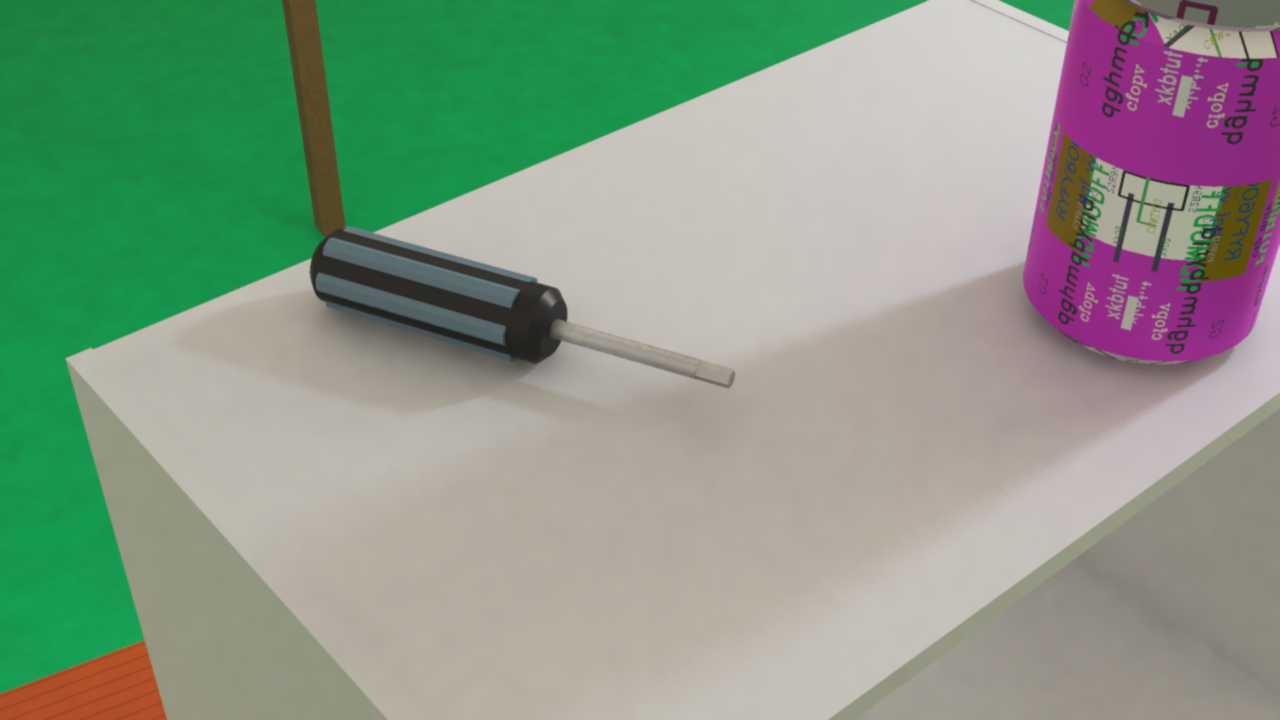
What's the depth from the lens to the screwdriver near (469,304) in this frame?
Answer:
about 455 mm
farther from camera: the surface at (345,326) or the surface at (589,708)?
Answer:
the surface at (345,326)
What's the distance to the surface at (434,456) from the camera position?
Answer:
about 433 mm
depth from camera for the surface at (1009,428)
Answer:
about 443 mm
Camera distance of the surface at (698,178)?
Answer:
about 546 mm
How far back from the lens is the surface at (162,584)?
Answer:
about 486 mm
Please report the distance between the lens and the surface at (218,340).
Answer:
about 473 mm
